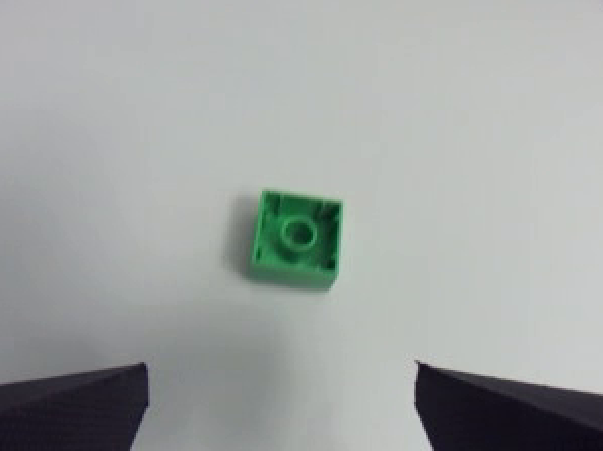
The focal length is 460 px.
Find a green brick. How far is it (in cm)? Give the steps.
Location: (299, 220)
Edge pixels: (254, 233), (340, 247)
Span in pixels = √((340 - 254)² + (247 - 233)²) = 87 px
True span ≈ 3.3 cm
Distance = focal length · true span / span in pixels = 460 · 3.3 / 87 = 17.4 cm
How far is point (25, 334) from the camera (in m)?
0.163
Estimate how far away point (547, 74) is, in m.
0.258
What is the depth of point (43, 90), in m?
0.208
